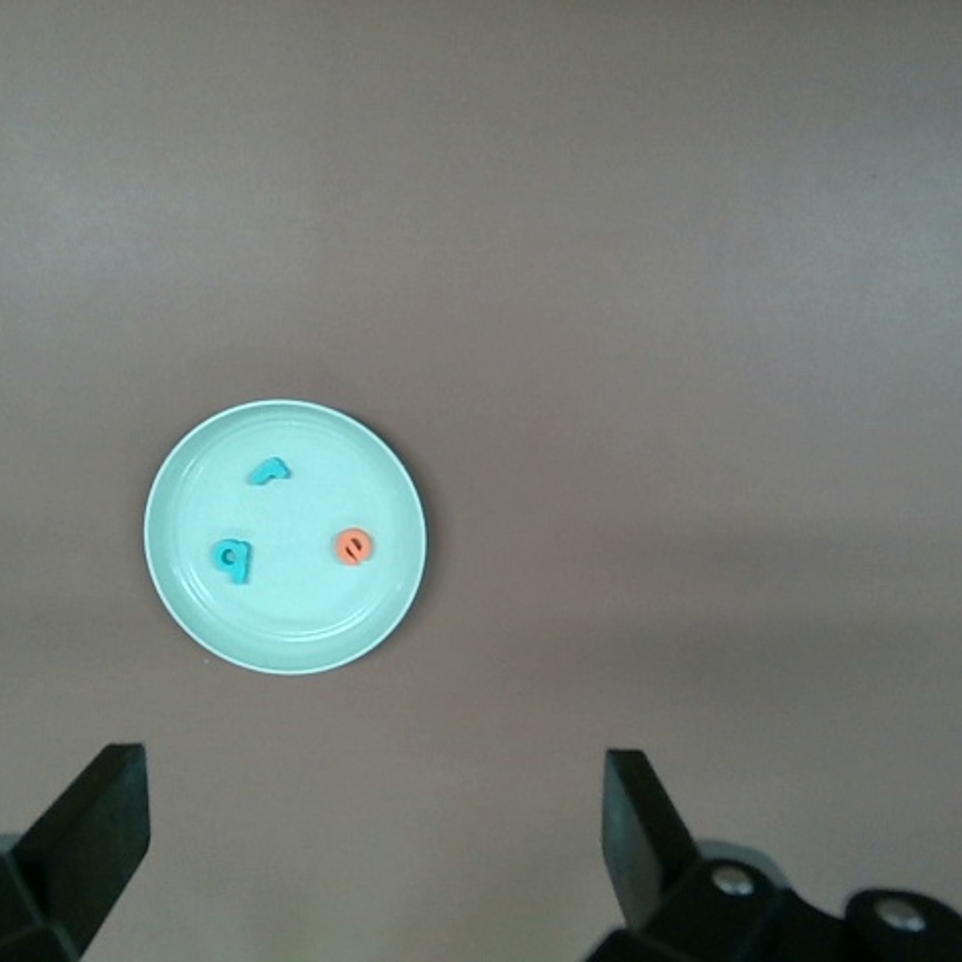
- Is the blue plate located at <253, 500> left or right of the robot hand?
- Left
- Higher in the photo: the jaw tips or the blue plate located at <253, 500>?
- The blue plate located at <253, 500>
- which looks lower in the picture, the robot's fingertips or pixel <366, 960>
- Pixel <366, 960>
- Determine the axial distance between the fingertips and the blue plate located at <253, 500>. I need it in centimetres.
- 40.2 cm
